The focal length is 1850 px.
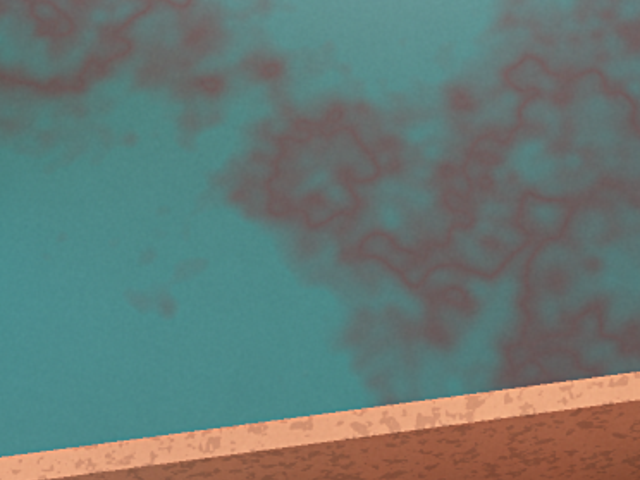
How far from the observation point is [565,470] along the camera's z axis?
35.9 centimetres

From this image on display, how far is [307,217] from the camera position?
445mm

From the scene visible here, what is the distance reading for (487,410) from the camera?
33.5 centimetres

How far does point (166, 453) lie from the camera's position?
0.339m

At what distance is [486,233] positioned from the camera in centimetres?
43.6

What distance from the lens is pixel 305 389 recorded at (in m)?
0.424

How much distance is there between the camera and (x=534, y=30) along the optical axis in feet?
1.514

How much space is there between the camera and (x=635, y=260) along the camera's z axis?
428mm
